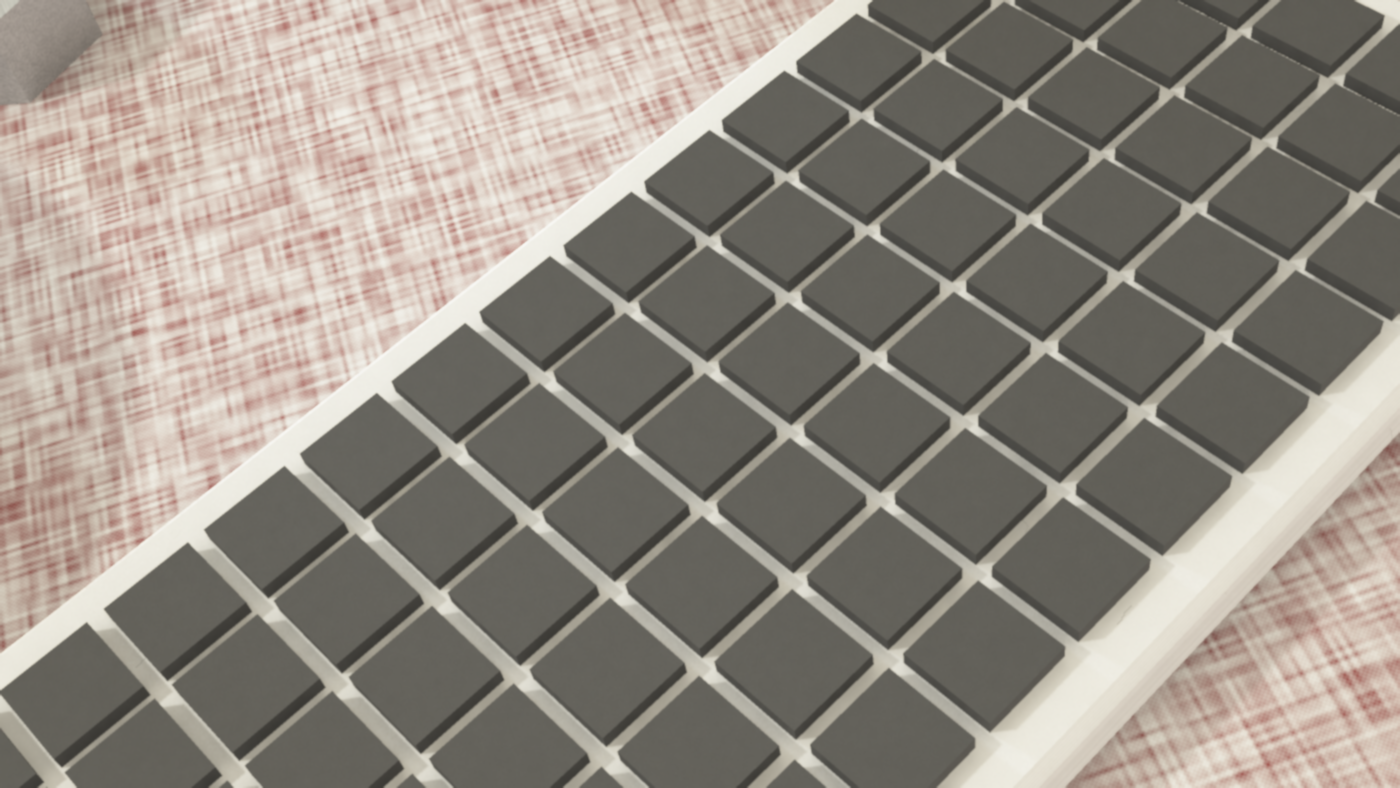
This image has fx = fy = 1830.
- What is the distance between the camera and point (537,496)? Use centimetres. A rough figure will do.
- The distance between the camera and point (537,496) comes out to 28 cm.
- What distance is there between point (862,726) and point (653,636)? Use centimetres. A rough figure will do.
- The distance separating point (862,726) and point (653,636) is roughly 3 cm.
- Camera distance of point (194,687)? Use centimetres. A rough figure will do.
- Seen from the camera, point (194,687) lies at a depth of 27 cm.
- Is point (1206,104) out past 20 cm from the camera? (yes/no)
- yes
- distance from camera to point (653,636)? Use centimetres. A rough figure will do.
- Seen from the camera, point (653,636) lies at a depth of 27 cm.
